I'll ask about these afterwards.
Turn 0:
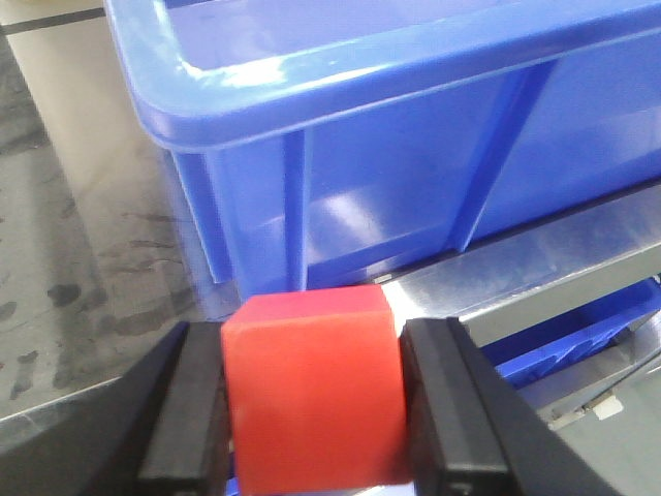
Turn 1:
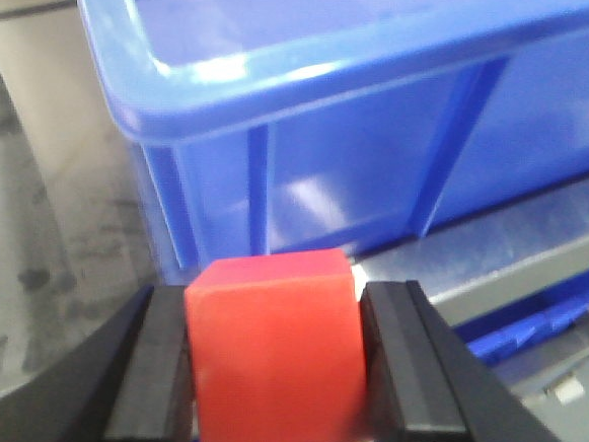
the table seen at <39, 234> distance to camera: 12.1 inches.
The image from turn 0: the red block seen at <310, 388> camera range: 3.9 inches.
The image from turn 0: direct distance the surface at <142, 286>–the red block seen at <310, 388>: 8.6 inches.
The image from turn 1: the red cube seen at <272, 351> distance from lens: 3.9 inches.
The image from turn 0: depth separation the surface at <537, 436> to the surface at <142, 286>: 8.5 inches.
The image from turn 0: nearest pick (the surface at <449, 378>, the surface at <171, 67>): The surface at <449, 378>.
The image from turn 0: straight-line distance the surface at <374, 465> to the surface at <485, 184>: 6.9 inches.
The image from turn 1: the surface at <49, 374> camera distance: 3.1 inches.
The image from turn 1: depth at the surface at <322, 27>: 16.8 inches.
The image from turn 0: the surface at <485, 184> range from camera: 9.7 inches.
